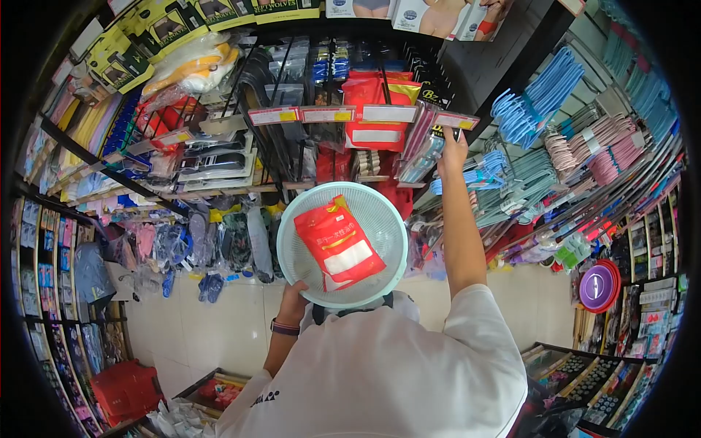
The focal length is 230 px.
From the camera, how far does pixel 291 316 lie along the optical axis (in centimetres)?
46.6

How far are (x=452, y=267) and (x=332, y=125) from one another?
46.2cm

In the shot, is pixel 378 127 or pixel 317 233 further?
pixel 317 233

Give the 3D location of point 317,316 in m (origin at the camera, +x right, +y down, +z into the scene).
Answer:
(-0.079, 0.223, 0.491)

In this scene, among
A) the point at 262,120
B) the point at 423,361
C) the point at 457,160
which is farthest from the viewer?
the point at 457,160

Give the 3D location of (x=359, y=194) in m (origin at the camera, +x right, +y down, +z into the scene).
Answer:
(0.022, -0.075, 0.613)

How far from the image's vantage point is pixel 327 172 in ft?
2.50

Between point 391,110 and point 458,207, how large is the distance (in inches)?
9.15

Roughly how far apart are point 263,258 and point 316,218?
621mm

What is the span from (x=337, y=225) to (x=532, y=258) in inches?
50.19

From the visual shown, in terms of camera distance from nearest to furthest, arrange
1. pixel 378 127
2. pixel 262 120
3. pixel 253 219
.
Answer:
pixel 262 120, pixel 378 127, pixel 253 219

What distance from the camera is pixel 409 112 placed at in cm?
36.4

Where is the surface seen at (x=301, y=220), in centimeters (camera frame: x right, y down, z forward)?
(-14.1, -0.4, 62.3)

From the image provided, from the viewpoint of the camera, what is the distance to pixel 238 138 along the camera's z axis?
0.61 m

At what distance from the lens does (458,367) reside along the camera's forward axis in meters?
0.20

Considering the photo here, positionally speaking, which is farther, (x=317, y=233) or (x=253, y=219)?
(x=253, y=219)

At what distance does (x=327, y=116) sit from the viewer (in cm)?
37.7

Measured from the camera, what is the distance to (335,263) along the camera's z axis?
577mm

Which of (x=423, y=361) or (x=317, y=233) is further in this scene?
(x=317, y=233)

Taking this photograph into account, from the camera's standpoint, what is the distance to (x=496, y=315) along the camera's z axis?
264 mm

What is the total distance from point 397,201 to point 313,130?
0.38m

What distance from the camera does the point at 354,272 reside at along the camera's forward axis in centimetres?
57.7

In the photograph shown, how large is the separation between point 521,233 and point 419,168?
1041 millimetres
